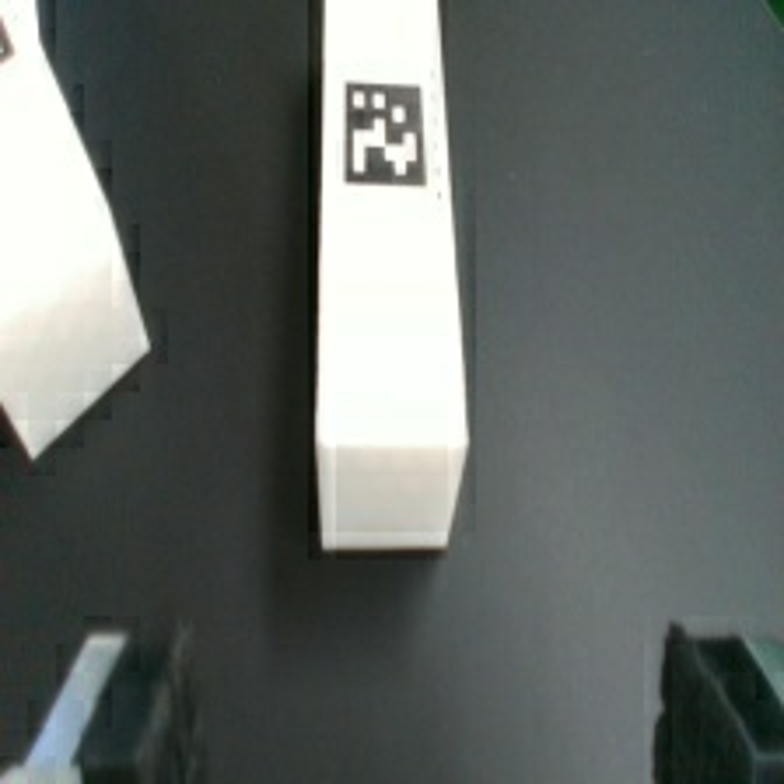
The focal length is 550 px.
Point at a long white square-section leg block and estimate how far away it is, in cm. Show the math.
Position in the image: (393, 299)
Edge pixels: (313, 276), (460, 276)
Size in pixels = 460 - 313 = 147 px
Actual size ≈ 3.2 cm
Distance = focal length · actual size / size in pixels = 550 · 3.2 / 147 = 12.0 cm
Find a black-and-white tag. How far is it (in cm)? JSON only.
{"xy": [383, 134], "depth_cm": 13.4}
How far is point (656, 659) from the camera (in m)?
0.131
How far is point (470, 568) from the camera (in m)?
0.134
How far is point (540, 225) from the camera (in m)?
0.170
